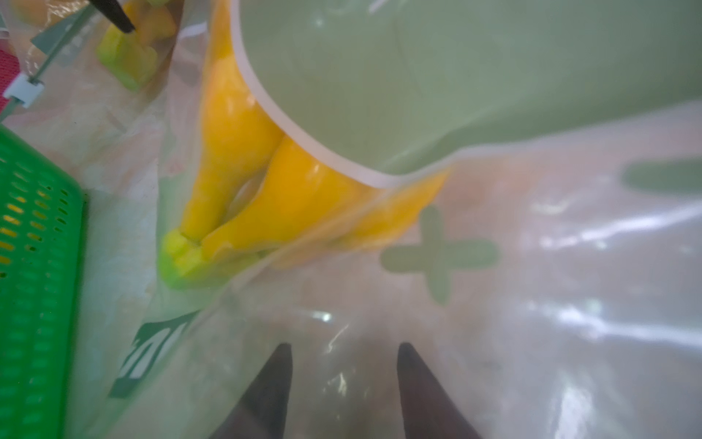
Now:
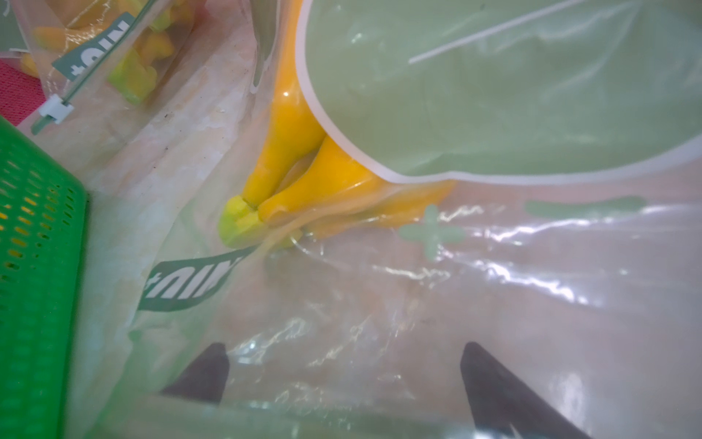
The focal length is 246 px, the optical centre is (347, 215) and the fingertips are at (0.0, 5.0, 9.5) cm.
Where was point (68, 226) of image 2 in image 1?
[61, 234]
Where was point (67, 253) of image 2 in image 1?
[62, 265]
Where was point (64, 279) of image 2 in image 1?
[58, 296]
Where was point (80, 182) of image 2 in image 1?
[76, 181]
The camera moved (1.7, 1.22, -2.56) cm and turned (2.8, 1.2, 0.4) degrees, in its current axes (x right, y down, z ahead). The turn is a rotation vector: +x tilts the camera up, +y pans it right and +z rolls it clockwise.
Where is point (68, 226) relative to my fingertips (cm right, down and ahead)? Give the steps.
Match in image 1: (61, 234)
Lens distortion: small
With the camera's turn undone = (61, 234) rotated by (-2.8, -1.2, -0.4) degrees = (47, 249)
Shift in y = 249 - 226 = 23 px
Pixels from centre = 249 - 215 = 34 px
Depth = (focal length * move down - pixels from centre * move ahead) / shift = (246 * 1.22 - 34 * (-2.56)) / 23 = (300.12 - (-87.04)) / 23 = 387.16 / 23 = 16.8 cm
Right of the camera: about -19.2 cm
Down from the camera: about 0.8 cm
From the fingertips = (right, down, depth) - fingertips = (-19.2, 0.8, 16.8) - (0.0, 5.0, 9.5) = (-19.2, -4.2, 7.3) cm
Would closing now pinch that exact spot? no
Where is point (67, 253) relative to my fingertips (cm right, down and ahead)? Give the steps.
Match in image 1: (62, 265)
Lens distortion: small
With the camera's turn undone = (62, 265) rotated by (-2.8, -1.2, -0.4) degrees = (47, 281)
Shift in y = 281 - 253 = 28 px
Pixels from centre = 281 - 215 = 66 px
Depth = (focal length * move down - pixels from centre * move ahead) / shift = (246 * 1.22 - 66 * (-2.56)) / 28 = (300.12 - (-168.96)) / 28 = 469.08 / 28 = 16.8 cm
Right of the camera = (x - centre x) * depth / focal length = (67 - 347) * 16.8 / 246 = -19.1 cm
Down from the camera = (y - centre y) * depth / focal length = (253 - 215) * 16.8 / 246 = 2.6 cm
From the fingertips = (right, down, depth) - fingertips = (-19.1, 2.6, 16.8) - (0.0, 5.0, 9.5) = (-19.1, -2.4, 7.3) cm
Would closing now pinch that exact spot? no
